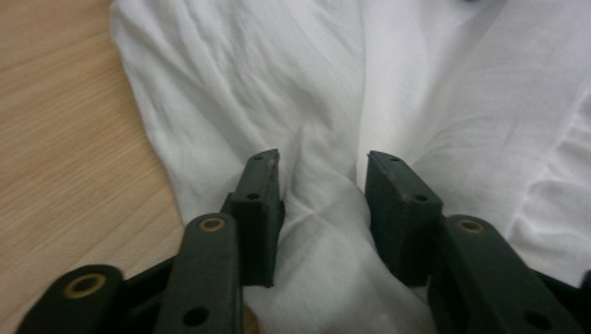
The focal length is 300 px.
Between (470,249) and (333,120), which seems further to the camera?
(333,120)

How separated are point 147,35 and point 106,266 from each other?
105 mm

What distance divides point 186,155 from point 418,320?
0.090 m

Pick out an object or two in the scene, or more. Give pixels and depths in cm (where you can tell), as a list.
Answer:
- wooden table (63,139): 12.1 cm
- white garment (389,89)

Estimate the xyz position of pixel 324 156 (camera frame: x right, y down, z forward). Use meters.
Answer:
(0.010, -0.004, 0.110)

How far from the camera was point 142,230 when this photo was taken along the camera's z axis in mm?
109

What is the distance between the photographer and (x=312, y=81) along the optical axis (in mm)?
124

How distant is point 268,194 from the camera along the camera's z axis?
0.264 ft

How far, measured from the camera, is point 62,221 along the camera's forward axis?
107mm

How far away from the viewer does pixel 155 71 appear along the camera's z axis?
127 mm

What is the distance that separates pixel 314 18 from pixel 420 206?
0.361 ft

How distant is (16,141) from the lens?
0.387ft

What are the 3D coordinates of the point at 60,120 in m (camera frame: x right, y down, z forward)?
(-0.098, -0.020, 0.125)

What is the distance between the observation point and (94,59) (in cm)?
14.0

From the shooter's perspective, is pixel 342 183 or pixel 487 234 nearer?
pixel 487 234

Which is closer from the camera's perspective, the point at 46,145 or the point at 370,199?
the point at 370,199

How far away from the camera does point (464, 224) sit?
0.229 ft

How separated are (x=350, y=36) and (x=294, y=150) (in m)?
0.071
